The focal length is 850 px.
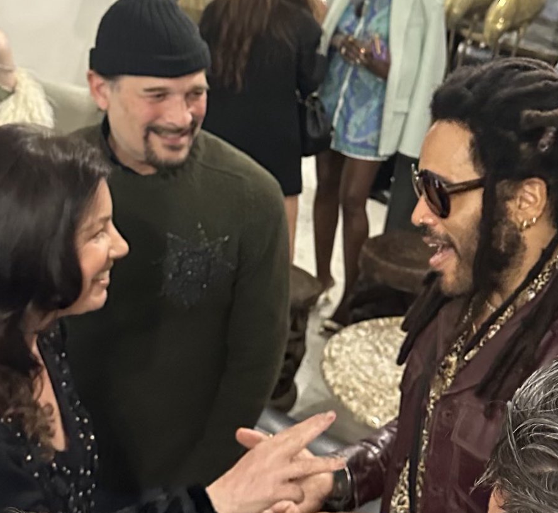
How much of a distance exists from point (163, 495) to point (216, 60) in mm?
2279

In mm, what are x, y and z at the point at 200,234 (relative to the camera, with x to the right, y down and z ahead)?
(-175, -50, 1915)

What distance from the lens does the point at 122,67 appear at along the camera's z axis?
186 centimetres

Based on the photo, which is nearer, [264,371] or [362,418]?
[264,371]

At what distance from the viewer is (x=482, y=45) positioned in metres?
4.68

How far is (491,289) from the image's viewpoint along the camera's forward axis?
1.49 meters

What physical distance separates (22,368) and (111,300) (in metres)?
0.60

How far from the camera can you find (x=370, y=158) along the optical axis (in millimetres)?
3893

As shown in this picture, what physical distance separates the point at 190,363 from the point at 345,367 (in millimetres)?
788

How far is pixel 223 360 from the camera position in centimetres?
211

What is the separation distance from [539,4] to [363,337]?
2.07 m

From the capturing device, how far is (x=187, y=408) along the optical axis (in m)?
2.12

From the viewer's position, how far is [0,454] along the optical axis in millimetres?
1259

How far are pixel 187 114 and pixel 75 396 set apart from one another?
26.4 inches

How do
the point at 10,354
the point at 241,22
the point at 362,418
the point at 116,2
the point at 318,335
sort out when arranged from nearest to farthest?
1. the point at 10,354
2. the point at 116,2
3. the point at 362,418
4. the point at 241,22
5. the point at 318,335

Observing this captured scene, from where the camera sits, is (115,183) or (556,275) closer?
(556,275)

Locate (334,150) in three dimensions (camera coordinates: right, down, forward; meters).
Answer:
(0.26, -0.51, 4.05)

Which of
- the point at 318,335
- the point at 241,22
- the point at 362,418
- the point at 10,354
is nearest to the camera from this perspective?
the point at 10,354

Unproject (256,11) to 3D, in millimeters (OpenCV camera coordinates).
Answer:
(-88, -951, 3280)

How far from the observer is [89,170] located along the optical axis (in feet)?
4.58

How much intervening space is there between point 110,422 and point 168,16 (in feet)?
3.19

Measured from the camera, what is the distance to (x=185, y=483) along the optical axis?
2.14 m
